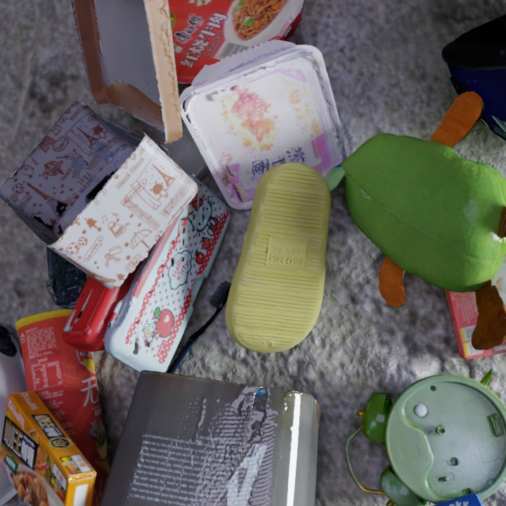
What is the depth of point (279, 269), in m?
0.608
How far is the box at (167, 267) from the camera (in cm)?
65.4
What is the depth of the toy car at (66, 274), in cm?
70.0
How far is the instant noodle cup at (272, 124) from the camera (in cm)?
63.7
